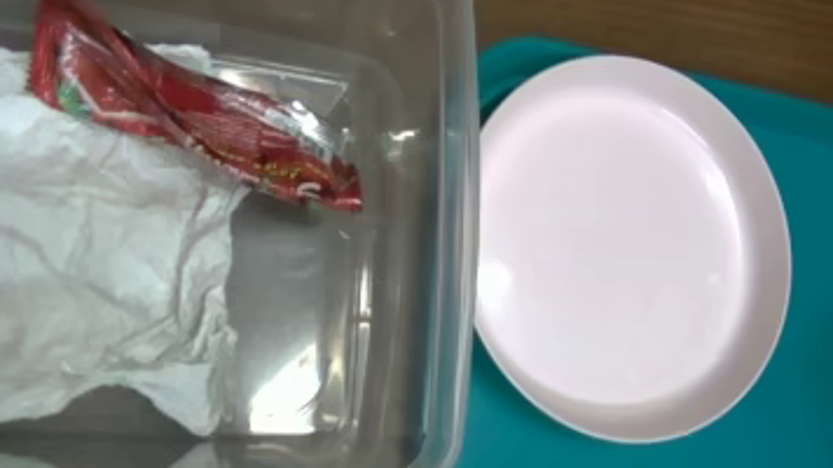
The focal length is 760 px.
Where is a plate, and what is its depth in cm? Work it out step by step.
Position in the image: (635, 263)
Endpoints: (627, 441), (642, 62)
Span in the image = √((642 - 627)² + (441 - 62)²) = 379 px
Real span ≈ 18.5 cm
Distance = focal length × real span / span in the image = 760 × 18.5 / 379 = 37.1 cm
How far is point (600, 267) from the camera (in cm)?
37.7
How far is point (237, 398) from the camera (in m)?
0.32
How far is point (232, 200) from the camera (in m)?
0.30
